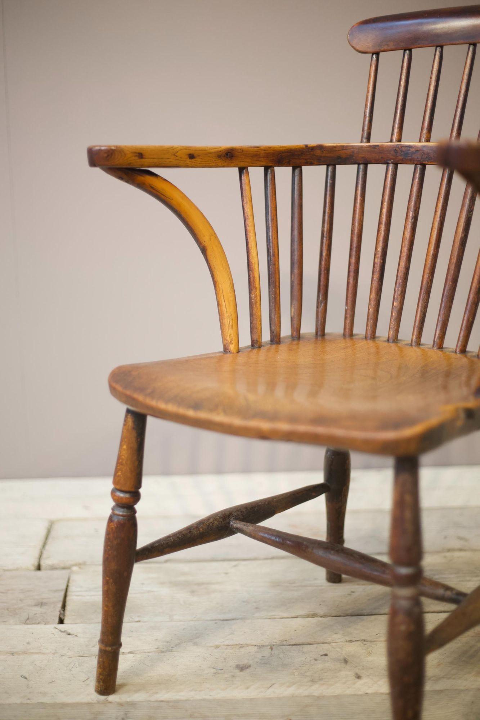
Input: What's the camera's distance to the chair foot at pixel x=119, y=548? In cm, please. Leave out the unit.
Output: 131
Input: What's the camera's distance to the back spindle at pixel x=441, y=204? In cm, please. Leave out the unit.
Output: 152
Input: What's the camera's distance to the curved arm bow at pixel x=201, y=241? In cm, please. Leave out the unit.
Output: 142
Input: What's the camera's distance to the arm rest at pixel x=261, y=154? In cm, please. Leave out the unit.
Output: 146
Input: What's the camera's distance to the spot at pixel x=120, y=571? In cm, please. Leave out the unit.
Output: 132
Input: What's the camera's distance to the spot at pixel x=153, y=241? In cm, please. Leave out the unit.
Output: 201
